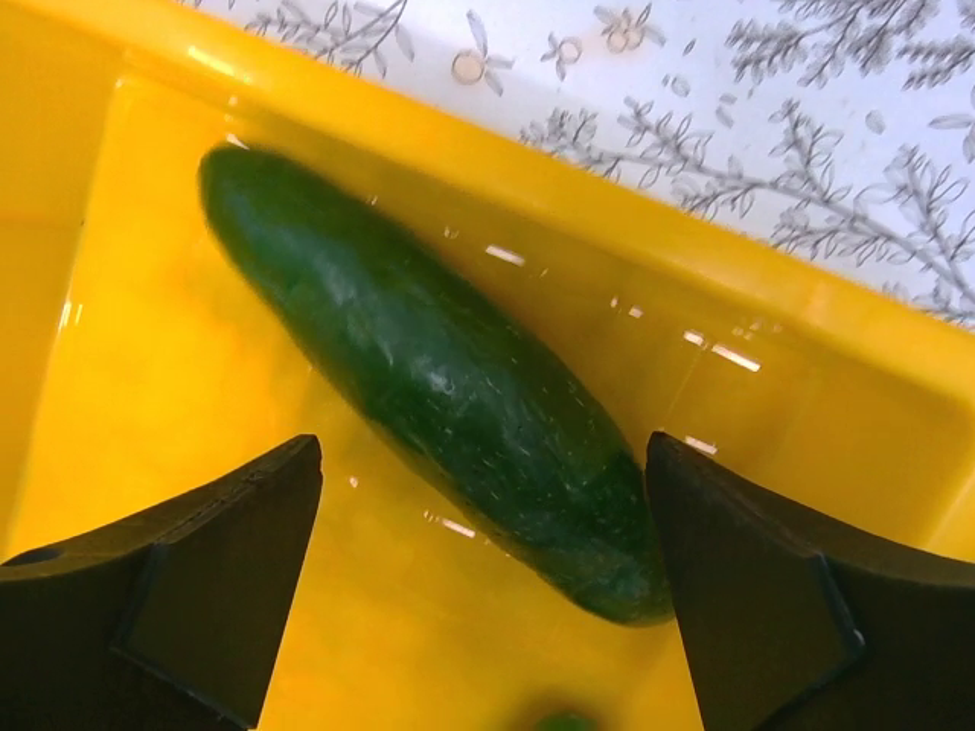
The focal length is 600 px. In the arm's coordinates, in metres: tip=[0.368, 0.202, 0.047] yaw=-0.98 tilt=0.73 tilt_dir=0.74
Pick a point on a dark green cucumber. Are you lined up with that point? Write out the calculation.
Dark green cucumber: pixel (482, 407)
Going straight down, the gripper lands at: (482, 449)
Gap right in the picture ≈ 0.002 m
Gap up in the picture ≈ 0.014 m
Picture right, in the arm's axes = (cos(yaw), sin(yaw)) = (cos(-0.98), sin(-0.98)) = (0.557, -0.830)
Picture up, in the arm's axes = (-sin(yaw), cos(yaw)) = (0.830, 0.557)
Move = gap right × picture right + gap up × picture up = 0.002 × (0.557, -0.830) + 0.014 × (0.830, 0.557) = (0.013, 0.006) m
Target = tip + move = (0.368, 0.202) + (0.013, 0.006) = (0.381, 0.208) m
Length of the move = √(0.013² + 0.006²) = 0.014 m
Lined up (within 0.02 m)? 0.014 < 0.02, so yes
